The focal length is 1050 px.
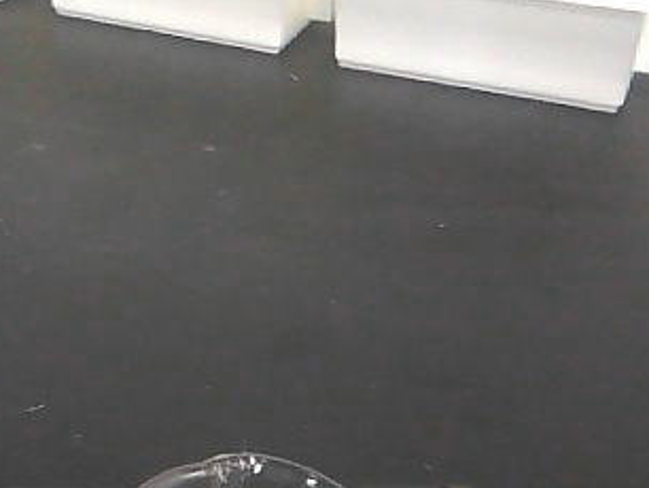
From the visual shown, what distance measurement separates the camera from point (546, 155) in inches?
16.89

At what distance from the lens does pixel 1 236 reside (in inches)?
14.27

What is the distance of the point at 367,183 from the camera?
404 mm

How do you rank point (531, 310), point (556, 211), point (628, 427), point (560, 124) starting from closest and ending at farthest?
point (628, 427), point (531, 310), point (556, 211), point (560, 124)

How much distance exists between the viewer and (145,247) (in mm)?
361

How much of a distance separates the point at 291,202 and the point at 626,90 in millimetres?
161

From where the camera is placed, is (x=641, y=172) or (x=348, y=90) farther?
(x=348, y=90)

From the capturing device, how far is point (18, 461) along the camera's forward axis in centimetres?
27.1

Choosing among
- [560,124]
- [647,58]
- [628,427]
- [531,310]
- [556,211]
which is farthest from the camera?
[647,58]

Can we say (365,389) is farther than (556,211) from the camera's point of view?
No

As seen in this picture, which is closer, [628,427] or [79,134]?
[628,427]

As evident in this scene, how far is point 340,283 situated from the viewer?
0.347m

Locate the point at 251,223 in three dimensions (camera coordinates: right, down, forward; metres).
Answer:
(-0.026, -0.007, 0.376)

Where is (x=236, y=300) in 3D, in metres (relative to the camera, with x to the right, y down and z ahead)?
(-0.029, 0.018, 0.337)

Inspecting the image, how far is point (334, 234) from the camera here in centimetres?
37.3

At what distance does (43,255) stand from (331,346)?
0.355 feet

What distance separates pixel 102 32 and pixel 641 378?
323 millimetres

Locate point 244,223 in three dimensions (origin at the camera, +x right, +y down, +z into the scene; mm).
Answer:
(-29, -7, 376)

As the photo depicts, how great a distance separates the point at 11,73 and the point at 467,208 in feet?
0.735

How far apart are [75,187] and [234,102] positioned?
95 mm

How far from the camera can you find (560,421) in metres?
0.297

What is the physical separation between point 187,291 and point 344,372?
0.208 feet

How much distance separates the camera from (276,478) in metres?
0.192
